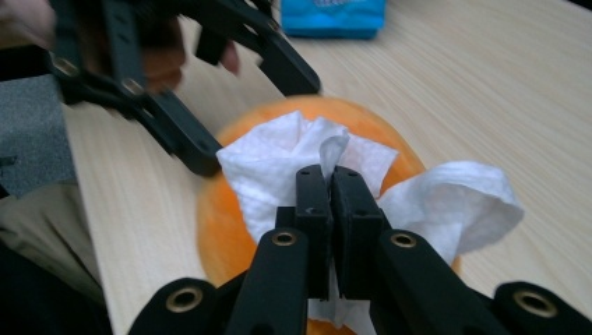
**Question:** Kindly provide the distance between the point at (190,140) and the point at (120,224). Report lengths in millimetres.
**Answer:** roughly 131 millimeters

**Question:** Can you tell if the point at (400,98) is closer to the camera than the point at (271,18)?
**Answer:** no

**Question:** In this picture, how far from the camera is the point at (120,224) in millimetres?
**Answer:** It's about 213 millimeters away.

**Question:** i need the depth for the point at (42,30)
Report lengths in millimetres.
**Answer:** That's 152 millimeters.

**Question:** Range to the point at (190,140) in millimetres?
**Answer:** 124 millimeters or so.

**Question:** quick check: the point at (487,277) or the point at (193,39) closer to cam?
**Answer:** The point at (487,277), by the look of it.

